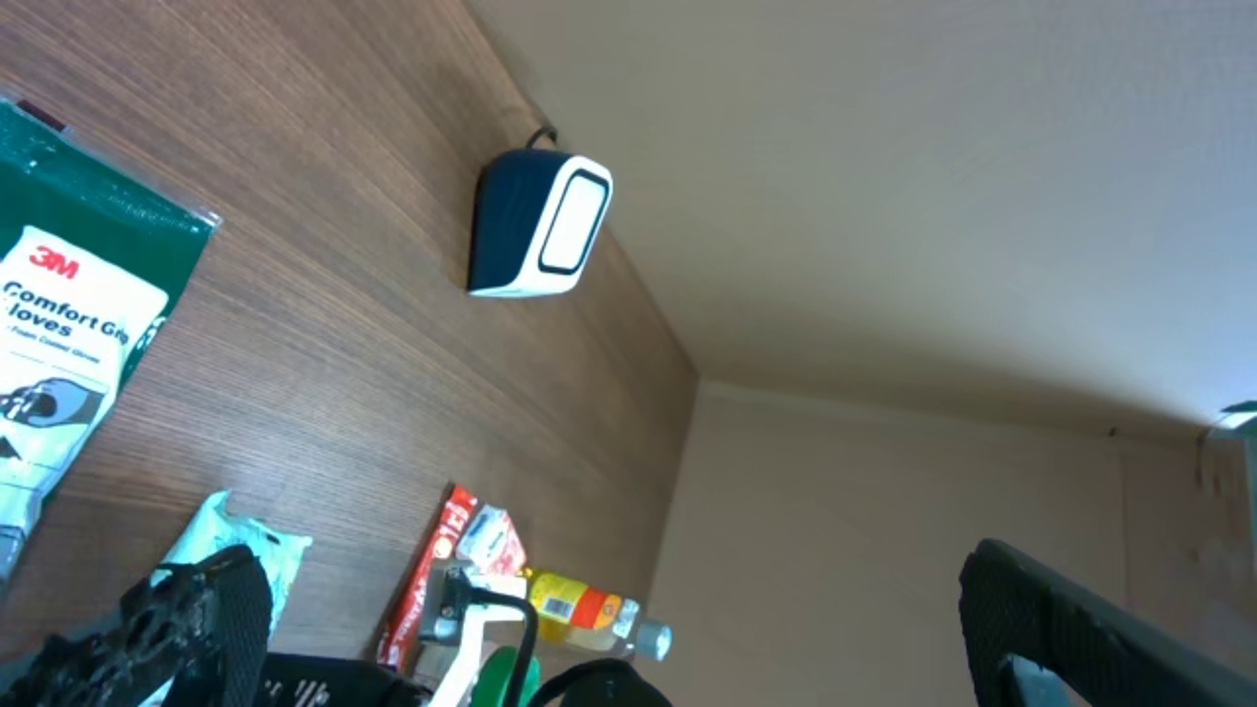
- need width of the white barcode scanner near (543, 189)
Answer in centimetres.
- about 10.1 cm
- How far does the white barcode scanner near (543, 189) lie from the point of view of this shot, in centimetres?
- about 46.4 cm
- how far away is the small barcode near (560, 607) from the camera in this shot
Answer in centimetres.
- about 60.7 cm
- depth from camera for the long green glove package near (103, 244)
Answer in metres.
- about 0.264 m
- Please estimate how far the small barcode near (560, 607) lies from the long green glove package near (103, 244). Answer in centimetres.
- about 47.4 cm
